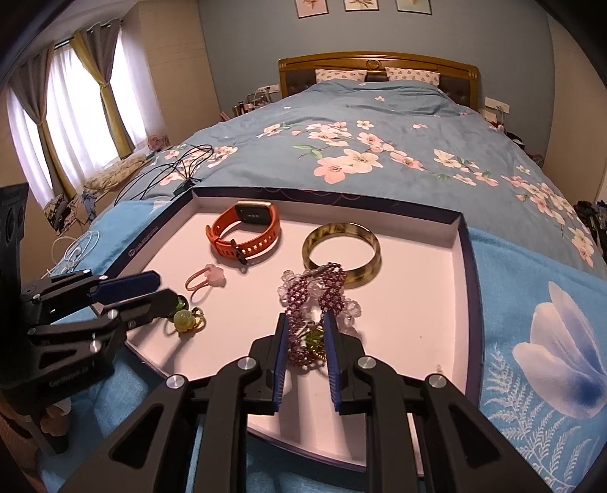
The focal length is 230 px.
Question: Is the orange watch small enough across to fit a 10 centimetres opening? Return a boolean.
Answer: true

